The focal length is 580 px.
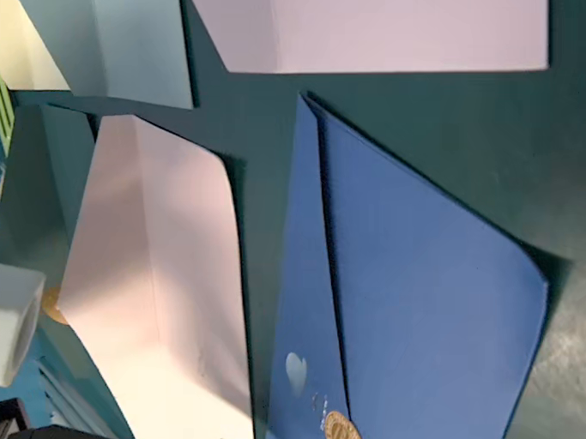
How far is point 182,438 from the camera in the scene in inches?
15.45

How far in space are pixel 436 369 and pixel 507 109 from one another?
0.263ft

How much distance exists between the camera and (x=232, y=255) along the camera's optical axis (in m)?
0.27

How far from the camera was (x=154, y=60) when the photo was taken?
0.30 metres

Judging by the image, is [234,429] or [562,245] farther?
[234,429]

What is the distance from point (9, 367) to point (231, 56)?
12.3 cm

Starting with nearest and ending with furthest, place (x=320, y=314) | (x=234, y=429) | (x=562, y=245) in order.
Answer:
(x=562, y=245) → (x=320, y=314) → (x=234, y=429)

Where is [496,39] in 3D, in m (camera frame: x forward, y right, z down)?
(0.131, 0.049, -0.040)

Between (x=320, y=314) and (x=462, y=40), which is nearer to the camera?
(x=462, y=40)

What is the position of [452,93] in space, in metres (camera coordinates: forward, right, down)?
(0.146, 0.043, -0.031)

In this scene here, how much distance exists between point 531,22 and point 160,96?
8.51 inches

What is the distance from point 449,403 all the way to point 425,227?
0.05 meters

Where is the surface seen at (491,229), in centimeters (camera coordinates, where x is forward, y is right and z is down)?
(14.3, 5.3, 0.2)

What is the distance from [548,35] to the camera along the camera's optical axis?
119 mm

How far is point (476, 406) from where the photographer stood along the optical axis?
0.532ft

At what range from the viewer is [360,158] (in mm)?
183

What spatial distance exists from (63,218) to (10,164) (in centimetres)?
5.5

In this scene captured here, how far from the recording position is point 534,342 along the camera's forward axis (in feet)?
0.46

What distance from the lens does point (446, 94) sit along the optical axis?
0.486ft

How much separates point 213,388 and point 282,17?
20.1 cm

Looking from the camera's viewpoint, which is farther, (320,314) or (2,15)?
(2,15)

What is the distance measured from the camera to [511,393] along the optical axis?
14.9 cm

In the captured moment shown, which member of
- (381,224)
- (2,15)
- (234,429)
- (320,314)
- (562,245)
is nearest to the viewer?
(562,245)
